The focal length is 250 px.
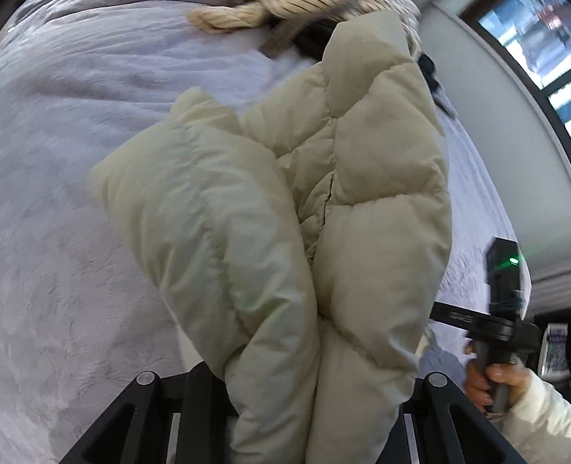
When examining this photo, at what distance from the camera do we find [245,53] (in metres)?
0.38

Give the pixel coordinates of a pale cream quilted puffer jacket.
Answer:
(331, 226)

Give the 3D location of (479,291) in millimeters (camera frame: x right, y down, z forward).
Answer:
(372, 105, 355)

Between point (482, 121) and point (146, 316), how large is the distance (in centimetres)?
94.6

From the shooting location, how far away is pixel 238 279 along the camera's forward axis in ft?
0.21

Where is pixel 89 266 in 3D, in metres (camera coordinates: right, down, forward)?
(-0.189, 0.028, 0.180)

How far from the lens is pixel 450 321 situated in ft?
0.66

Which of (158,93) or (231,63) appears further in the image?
(231,63)

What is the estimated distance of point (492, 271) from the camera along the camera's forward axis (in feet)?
0.56

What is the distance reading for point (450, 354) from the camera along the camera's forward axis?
0.927ft

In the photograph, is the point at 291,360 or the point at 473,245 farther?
the point at 473,245

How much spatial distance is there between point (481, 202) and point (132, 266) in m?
0.68

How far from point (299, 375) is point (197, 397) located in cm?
3.5

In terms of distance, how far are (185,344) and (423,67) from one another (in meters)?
0.78

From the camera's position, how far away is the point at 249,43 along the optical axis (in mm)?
401

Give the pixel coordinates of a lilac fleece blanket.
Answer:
(60, 226)

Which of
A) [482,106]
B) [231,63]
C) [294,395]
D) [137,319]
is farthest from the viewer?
[482,106]

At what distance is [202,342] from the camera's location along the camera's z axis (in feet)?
0.21

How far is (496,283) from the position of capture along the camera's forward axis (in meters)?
0.16
